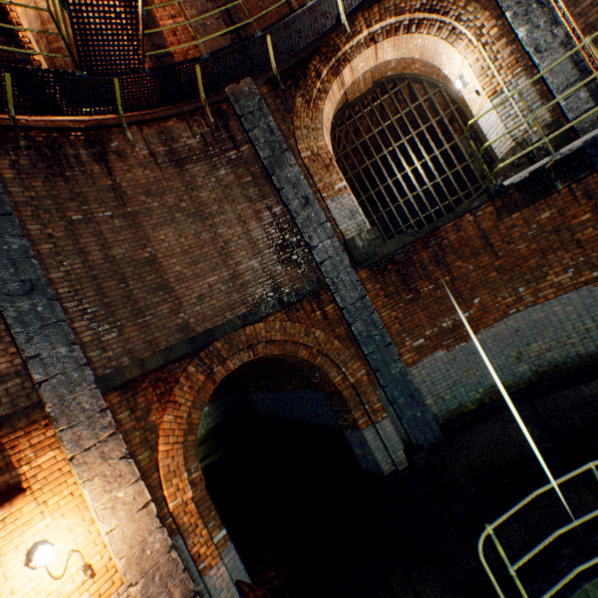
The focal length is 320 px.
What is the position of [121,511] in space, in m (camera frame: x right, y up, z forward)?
(-2.54, -3.04, 4.50)

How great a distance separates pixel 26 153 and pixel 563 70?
9.75m

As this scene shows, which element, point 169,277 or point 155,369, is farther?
point 169,277

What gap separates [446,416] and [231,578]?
5.23 metres

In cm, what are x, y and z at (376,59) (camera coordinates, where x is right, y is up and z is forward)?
(186, 577, 777)

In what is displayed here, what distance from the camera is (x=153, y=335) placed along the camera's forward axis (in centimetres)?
589

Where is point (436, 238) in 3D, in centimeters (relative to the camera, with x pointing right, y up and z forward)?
(309, 135, 722)

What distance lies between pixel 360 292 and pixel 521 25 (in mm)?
5736

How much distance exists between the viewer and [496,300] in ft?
22.9

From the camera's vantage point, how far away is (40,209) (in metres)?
5.55

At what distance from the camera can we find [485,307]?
7.05 m

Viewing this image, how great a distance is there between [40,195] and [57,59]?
18.4 ft

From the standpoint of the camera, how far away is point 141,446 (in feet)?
16.9

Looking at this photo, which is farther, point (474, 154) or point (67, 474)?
point (474, 154)

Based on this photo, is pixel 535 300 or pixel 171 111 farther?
pixel 171 111

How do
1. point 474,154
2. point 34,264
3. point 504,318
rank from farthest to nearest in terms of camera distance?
point 504,318
point 474,154
point 34,264

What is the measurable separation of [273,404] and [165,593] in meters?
9.58

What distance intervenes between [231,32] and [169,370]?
793 cm

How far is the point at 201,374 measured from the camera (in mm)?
5976

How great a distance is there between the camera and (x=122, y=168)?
21.6 feet

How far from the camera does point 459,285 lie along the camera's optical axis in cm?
716

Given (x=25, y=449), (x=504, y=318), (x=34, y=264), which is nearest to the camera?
(x=25, y=449)

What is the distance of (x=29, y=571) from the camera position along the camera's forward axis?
12.4 ft
